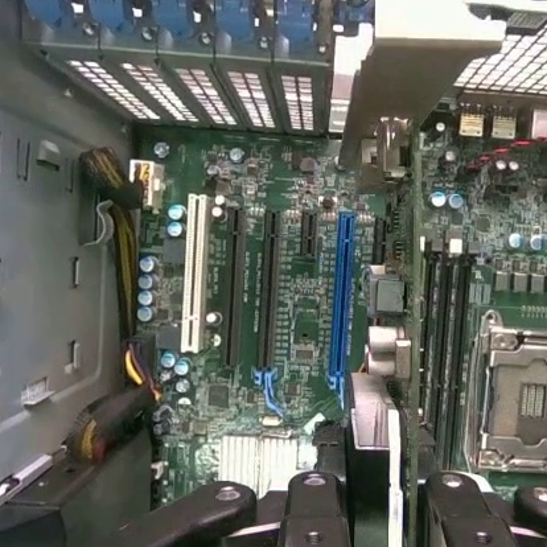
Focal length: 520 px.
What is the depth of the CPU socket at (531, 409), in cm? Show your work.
Actual span ~ 8.2 cm
Endpoints: (528, 471), (537, 331)
Span in pixels = sqrt((537 - 528)**2 + (471 - 331)**2) = 140 px
Distance = focal length * actual span / span in pixels = 520 * 8.2 / 140 = 30.5 cm
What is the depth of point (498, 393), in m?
0.301
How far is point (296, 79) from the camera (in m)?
0.202
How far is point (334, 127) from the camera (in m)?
0.272
